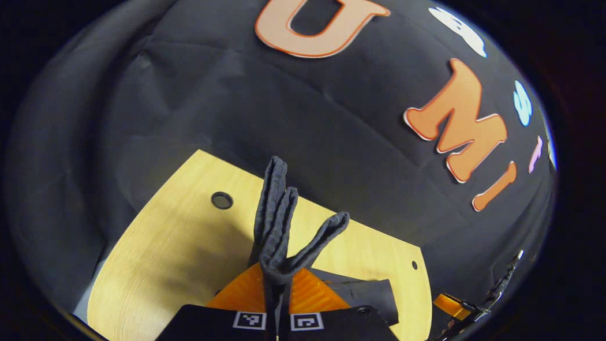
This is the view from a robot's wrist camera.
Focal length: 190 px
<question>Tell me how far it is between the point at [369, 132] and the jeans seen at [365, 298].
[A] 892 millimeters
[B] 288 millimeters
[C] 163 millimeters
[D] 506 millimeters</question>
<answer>[D]</answer>
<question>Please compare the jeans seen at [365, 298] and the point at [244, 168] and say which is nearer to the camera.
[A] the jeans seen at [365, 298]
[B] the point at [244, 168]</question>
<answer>[A]</answer>
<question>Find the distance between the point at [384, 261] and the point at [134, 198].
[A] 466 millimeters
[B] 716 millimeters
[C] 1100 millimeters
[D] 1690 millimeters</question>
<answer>[C]</answer>
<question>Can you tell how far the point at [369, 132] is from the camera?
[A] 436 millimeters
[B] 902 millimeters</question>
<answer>[A]</answer>
